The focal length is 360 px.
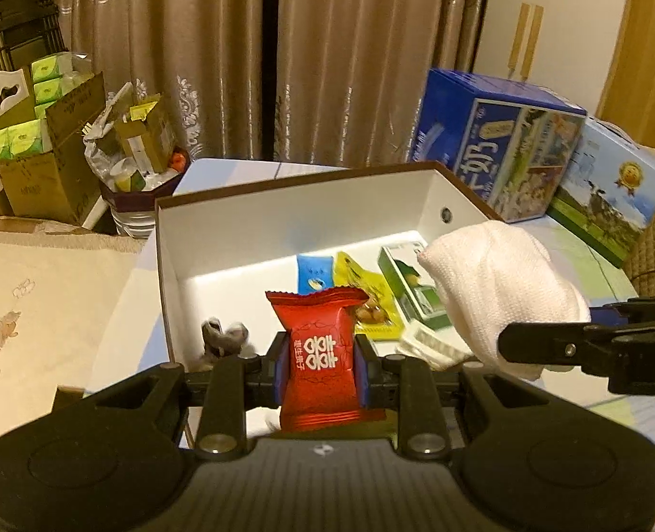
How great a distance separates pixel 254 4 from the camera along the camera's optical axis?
105.0 cm

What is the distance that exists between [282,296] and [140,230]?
98.9 cm

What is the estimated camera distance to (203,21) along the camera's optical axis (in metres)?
1.137

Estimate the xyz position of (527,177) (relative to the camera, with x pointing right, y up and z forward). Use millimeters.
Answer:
(315, 136, 485)

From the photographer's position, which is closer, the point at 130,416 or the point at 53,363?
the point at 130,416

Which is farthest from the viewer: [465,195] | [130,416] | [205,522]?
[465,195]

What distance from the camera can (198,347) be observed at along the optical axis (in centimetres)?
34.1

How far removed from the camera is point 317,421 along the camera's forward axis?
132mm

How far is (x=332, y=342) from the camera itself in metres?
0.140

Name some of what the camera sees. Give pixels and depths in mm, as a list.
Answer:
- red candy packet [323,358]: 138 mm
- worktop [571,257]: 515 mm
- open box [284,219]: 400 mm
- blue milk carton box [500,133]: 400 mm
- blue sachet [315,272]: 424 mm

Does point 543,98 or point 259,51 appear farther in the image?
point 259,51

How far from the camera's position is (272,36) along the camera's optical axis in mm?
1210

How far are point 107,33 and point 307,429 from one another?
1752 millimetres

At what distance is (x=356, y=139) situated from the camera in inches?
58.74

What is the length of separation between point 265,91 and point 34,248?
3.565ft

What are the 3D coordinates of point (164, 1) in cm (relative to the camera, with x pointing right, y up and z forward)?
(-67.3, 109.0, 105.6)

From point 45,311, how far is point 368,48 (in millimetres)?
1396

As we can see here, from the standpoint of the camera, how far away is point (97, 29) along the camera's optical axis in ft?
3.549
